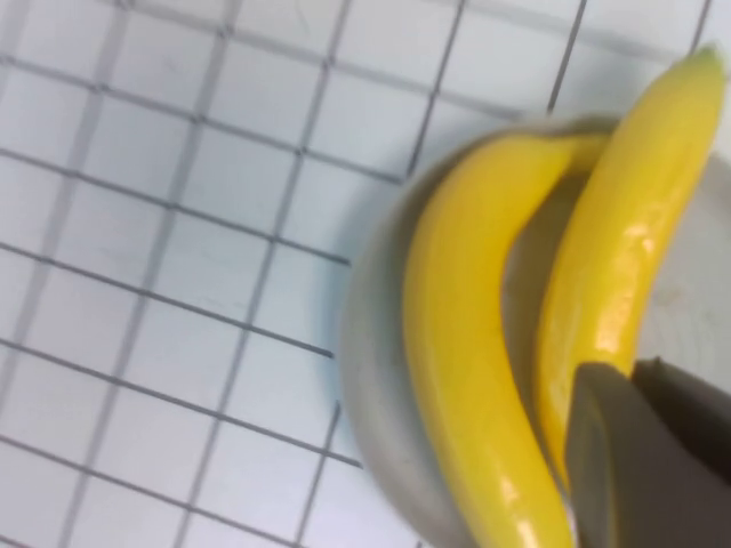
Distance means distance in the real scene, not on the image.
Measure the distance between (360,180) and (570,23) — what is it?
114 mm

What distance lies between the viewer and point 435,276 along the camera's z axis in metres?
0.254

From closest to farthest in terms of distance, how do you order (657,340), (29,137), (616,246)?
1. (616,246)
2. (657,340)
3. (29,137)

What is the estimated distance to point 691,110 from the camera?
0.794 feet

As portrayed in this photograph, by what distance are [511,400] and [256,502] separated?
4.78 inches

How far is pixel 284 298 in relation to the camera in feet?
1.009

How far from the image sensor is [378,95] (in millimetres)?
311

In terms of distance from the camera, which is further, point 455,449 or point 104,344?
point 104,344

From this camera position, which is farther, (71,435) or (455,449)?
(71,435)

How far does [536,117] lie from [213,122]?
0.471 ft

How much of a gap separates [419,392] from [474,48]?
15.6cm

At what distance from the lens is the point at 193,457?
30.4 cm

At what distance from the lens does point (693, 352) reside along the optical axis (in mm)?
283

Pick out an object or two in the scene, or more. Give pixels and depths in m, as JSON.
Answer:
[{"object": "bananas", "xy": [457, 331], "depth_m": 0.250}, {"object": "plate", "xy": [371, 344], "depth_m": 0.293}]

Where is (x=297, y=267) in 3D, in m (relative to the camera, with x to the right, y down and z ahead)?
(-0.029, -0.009, 0.308)

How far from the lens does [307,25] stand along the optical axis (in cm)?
31.8

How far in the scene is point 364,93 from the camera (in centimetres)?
31.1

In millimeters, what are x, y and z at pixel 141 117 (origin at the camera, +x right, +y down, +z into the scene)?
(-102, -79, 321)
